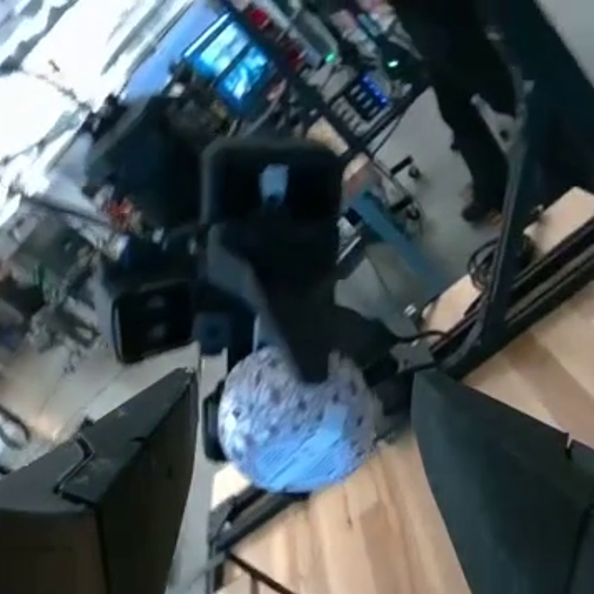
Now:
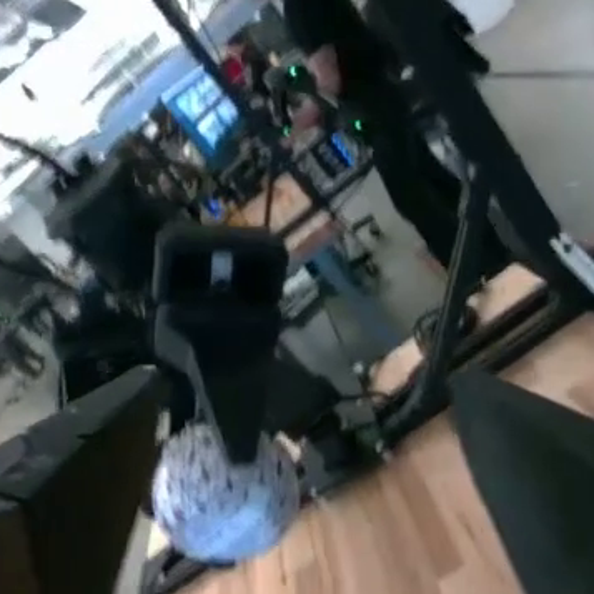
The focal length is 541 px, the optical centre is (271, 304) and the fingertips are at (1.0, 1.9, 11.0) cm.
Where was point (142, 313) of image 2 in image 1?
[192, 248]
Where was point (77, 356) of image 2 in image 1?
[129, 293]
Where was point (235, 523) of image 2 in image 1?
[309, 446]
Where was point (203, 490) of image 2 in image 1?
[274, 411]
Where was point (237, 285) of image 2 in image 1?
[290, 203]
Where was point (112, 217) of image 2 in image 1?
[149, 149]
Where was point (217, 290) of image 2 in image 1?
[269, 210]
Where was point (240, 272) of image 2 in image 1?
[294, 187]
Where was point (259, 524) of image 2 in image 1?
[335, 447]
